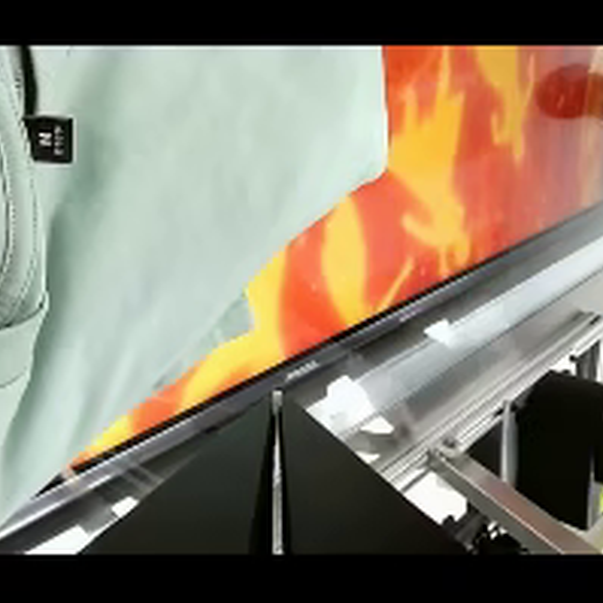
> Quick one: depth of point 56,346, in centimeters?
The depth is 33.2 cm.
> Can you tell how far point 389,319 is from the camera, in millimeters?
It's 558 mm away.
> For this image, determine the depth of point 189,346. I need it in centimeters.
Roughly 39.6 cm.
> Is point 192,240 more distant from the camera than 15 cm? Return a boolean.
true
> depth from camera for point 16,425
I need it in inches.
12.7 in, roughly.
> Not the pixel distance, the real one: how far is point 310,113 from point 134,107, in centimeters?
About 11.5 cm, straight-line.
